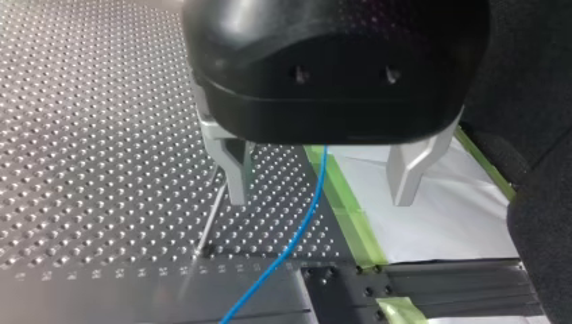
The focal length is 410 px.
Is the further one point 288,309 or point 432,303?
point 432,303

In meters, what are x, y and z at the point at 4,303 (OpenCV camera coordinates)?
(-0.233, 0.104, 0.332)

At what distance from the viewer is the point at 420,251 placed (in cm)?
57.6

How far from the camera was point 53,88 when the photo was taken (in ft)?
1.771

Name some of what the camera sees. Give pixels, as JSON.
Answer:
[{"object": "blue cable", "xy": [297, 236]}]

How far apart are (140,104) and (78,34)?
0.187 metres

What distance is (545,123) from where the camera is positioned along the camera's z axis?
83.8cm

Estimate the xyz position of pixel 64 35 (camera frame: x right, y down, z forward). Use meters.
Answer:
(-0.348, -0.213, 0.631)

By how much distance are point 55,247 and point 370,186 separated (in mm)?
436

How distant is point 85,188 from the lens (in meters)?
0.444

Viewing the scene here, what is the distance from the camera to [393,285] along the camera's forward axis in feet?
1.714

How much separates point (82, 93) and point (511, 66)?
2.687ft

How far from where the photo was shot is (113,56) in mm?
642

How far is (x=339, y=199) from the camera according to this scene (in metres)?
0.592

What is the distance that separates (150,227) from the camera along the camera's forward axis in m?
0.441

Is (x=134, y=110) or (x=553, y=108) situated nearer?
(x=134, y=110)

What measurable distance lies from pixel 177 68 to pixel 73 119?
22.0cm

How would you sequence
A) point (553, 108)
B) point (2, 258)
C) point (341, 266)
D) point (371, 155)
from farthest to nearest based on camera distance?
point (553, 108) → point (371, 155) → point (341, 266) → point (2, 258)
